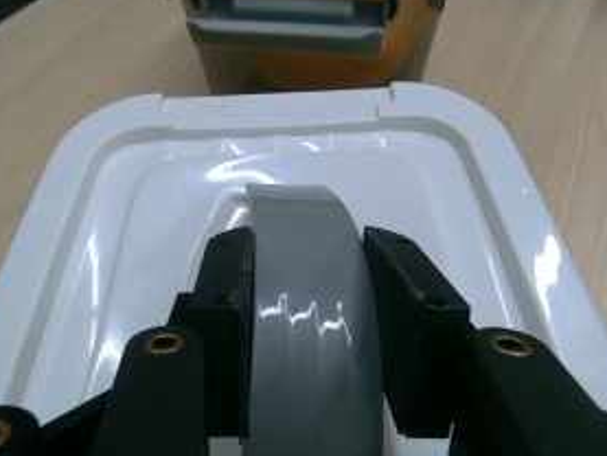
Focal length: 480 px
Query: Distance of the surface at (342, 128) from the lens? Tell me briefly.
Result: The surface at (342, 128) is at a depth of 18.5 centimeters.
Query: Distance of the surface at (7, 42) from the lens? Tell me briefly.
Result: The surface at (7, 42) is at a depth of 42.6 centimeters.
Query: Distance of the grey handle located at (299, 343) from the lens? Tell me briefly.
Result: The grey handle located at (299, 343) is at a depth of 8.3 centimeters.
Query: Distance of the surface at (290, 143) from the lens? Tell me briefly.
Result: The surface at (290, 143) is at a depth of 18.5 centimeters.
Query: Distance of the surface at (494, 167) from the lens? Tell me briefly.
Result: The surface at (494, 167) is at a depth of 16.7 centimeters.
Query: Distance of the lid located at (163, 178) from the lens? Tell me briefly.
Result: The lid located at (163, 178) is at a depth of 17.2 centimeters.
